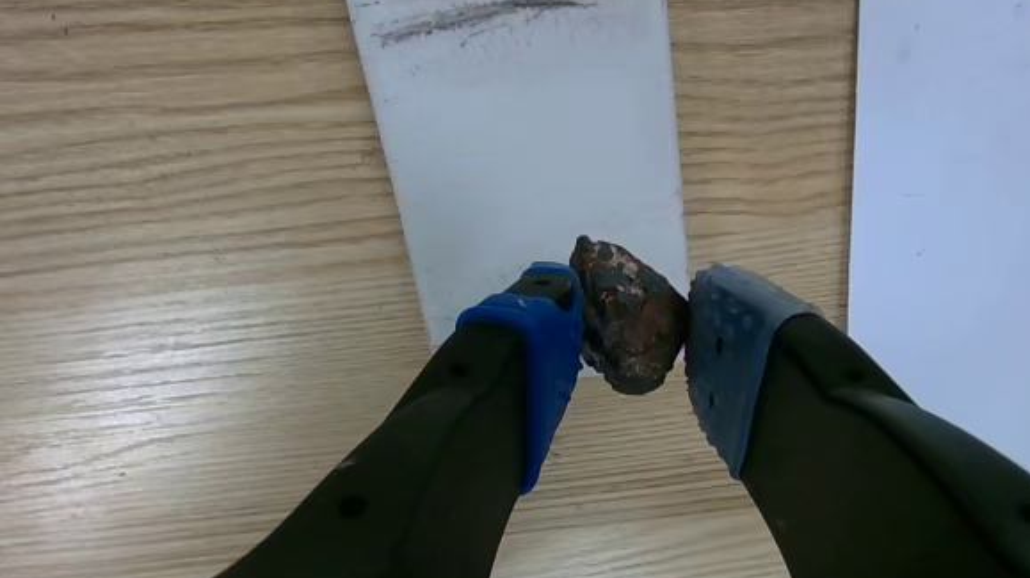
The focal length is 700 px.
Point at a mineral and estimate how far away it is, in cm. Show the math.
Location: (625, 310)
Edges: (623, 247), (643, 393)
Size in the image = √((643 - 623)² + (393 - 247)²) = 147 px
Physical size ≈ 2.9 cm
Distance from the camera = focal length · physical size / size in the image = 700 · 2.9 / 147 = 13.8 cm
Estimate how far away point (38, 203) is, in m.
0.156
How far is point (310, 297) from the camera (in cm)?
16.8
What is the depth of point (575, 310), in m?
0.129
